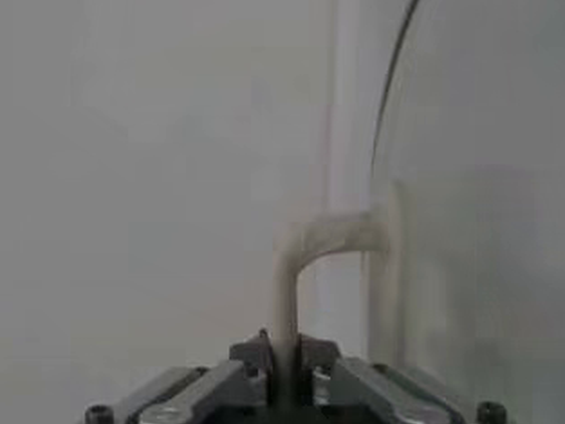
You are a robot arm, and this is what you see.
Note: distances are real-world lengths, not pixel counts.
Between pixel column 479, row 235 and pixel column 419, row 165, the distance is 3.3in.
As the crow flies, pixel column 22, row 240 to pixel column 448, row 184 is 16.7in.
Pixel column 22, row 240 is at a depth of 22.2in.
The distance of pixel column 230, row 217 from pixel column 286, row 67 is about 6.1in.
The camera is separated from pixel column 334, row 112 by 21.9in.
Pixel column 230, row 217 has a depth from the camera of 22.9in.
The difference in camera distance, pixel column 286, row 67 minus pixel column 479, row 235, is 11.5in.
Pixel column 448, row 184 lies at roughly 12.2in from the camera.
